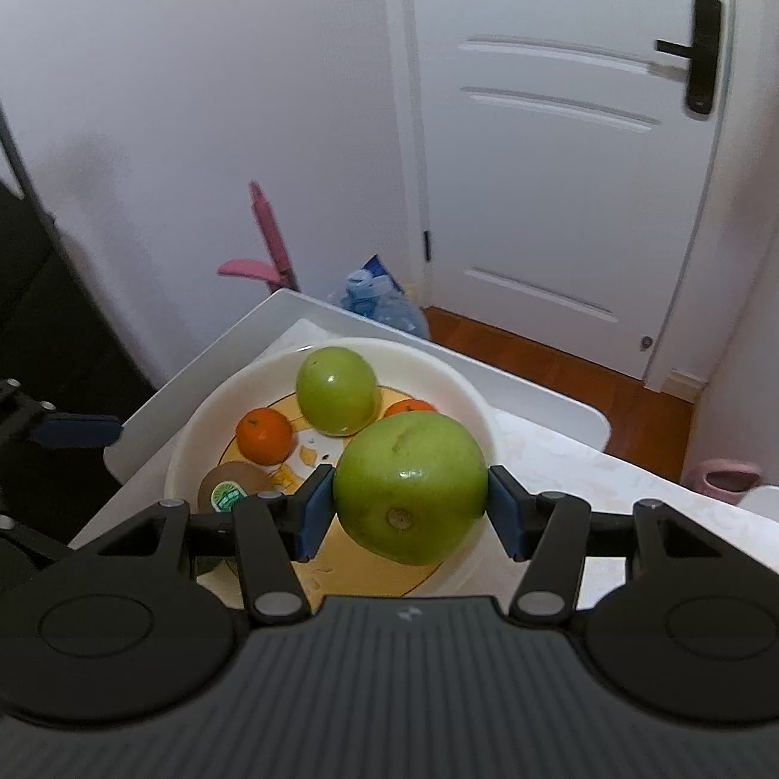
- Assuming the lens faces north, is the apple located at 410,485 west or east of the orange located at 263,434?
- east
- Suppose we store range-from-camera for the orange located at 263,434 and the apple located at 410,485. Which gets the maximum of the two ranges, the orange located at 263,434 or the apple located at 410,485?
- the orange
- If a bug swapped left and right in a detector, which object would it wrongly call the right one, the apple located at 410,485 or the orange located at 263,434?
- the orange
- Of the statements the apple located at 410,485 is nearer or the orange located at 263,434 is nearer, regarding closeness to the lens, which one holds?
- the apple is nearer
